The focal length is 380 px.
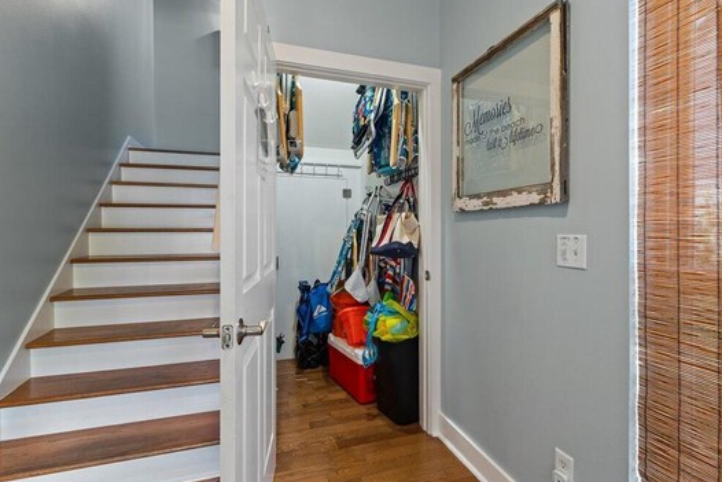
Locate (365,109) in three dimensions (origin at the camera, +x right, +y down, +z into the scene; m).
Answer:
(0.04, -0.94, 2.71)

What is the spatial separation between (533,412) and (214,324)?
175cm

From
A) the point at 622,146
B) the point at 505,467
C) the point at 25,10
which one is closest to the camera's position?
the point at 622,146

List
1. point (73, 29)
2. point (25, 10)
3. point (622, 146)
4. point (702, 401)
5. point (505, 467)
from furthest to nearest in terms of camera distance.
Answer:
point (73, 29) → point (25, 10) → point (505, 467) → point (622, 146) → point (702, 401)

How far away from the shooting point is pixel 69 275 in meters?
2.42

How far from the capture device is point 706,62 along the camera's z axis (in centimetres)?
88

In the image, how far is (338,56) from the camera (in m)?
1.92

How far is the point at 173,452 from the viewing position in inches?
68.4

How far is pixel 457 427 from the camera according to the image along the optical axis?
2.01 m

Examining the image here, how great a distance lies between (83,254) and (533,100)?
9.32 feet

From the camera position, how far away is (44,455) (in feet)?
5.49

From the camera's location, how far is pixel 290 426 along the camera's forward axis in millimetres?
2300

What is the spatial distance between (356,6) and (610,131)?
4.82ft

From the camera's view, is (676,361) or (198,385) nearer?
(676,361)

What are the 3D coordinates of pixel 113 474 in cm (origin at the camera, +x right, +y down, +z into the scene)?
(-105, 99, 168)

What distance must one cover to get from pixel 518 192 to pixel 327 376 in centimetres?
223

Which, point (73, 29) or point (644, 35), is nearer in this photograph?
point (644, 35)

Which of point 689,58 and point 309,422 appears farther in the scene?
point 309,422

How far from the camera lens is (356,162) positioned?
380cm

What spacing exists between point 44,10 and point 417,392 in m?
3.01

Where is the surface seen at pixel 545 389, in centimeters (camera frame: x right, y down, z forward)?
(69, 55, 141)

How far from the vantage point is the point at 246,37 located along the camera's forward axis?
44.5 inches

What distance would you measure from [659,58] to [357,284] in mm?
2191
